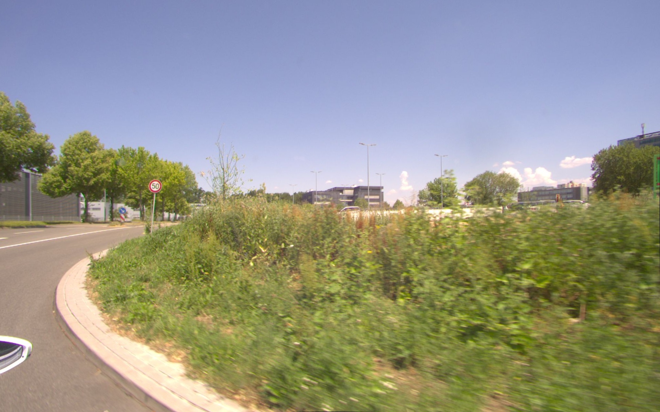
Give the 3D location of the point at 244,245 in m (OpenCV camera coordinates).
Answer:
(-2.08, 0.78, 8.18)

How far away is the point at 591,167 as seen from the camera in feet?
133

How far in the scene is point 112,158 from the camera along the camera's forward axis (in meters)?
41.2

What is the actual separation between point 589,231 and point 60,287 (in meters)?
8.97

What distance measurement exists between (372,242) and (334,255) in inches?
33.1

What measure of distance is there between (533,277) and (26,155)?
106ft

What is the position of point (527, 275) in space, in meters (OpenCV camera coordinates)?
(2.74, 0.85, 4.70)

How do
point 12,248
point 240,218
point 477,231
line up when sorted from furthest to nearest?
point 12,248 → point 240,218 → point 477,231

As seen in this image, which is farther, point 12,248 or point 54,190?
point 54,190

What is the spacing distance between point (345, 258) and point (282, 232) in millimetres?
1703

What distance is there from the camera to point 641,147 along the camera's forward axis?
1451 inches

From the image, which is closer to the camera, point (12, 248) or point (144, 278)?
point (144, 278)

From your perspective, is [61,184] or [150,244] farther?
[61,184]

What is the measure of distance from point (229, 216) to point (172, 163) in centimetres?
4998

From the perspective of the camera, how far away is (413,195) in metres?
8.50

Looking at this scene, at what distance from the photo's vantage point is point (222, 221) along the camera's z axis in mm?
8548

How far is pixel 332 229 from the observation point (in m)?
6.88

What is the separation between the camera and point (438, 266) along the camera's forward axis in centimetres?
467

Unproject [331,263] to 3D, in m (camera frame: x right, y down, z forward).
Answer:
(0.03, 0.97, 6.61)

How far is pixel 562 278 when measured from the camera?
14.6 feet

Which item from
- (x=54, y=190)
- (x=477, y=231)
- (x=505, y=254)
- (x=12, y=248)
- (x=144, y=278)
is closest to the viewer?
(x=505, y=254)

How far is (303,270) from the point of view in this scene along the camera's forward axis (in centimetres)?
678

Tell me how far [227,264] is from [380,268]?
319 cm
